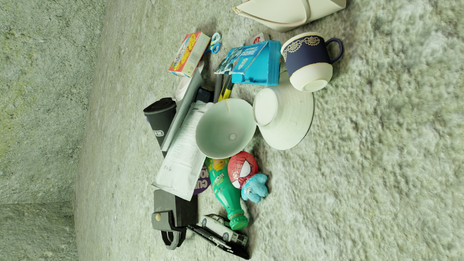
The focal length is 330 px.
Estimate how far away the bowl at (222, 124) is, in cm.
85.3
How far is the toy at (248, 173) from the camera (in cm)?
79.6
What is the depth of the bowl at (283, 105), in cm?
72.6
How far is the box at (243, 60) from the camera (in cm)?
76.4
